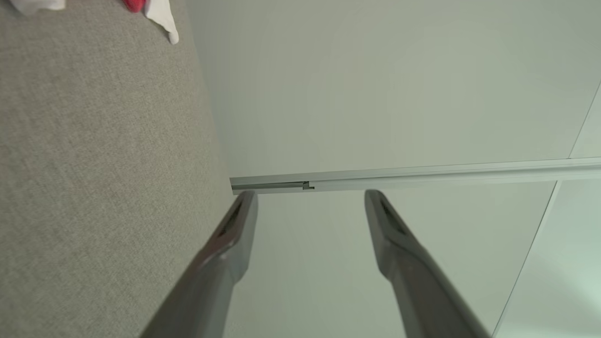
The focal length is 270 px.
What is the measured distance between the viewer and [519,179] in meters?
0.765

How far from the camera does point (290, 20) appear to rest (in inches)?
23.45

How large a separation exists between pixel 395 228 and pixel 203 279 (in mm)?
56

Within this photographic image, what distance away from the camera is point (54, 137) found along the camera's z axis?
14.8cm

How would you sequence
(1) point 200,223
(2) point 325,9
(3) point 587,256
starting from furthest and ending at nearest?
(3) point 587,256 → (2) point 325,9 → (1) point 200,223

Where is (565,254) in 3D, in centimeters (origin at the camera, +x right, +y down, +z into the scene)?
(99.0, 31.8, 91.3)

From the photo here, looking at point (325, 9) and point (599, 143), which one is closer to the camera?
point (325, 9)

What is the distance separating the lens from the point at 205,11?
59.1 centimetres

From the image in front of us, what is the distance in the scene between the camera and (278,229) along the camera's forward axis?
34.85 inches

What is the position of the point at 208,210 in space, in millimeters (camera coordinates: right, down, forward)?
(-113, 51, 337)

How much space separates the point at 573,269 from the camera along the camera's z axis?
3.121 feet

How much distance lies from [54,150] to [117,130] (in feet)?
0.164

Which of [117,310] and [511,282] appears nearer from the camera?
[117,310]

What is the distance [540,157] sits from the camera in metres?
0.733

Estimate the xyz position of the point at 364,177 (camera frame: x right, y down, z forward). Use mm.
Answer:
(186, 24, 783)

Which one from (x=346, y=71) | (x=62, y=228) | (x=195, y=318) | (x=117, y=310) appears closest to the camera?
(x=195, y=318)

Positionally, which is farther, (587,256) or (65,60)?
(587,256)

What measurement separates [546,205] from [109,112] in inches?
44.62

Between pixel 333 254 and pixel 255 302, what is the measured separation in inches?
15.11

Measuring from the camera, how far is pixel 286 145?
739 millimetres

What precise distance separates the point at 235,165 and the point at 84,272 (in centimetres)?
61.9

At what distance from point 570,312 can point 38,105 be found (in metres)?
1.780

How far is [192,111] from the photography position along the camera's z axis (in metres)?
0.324
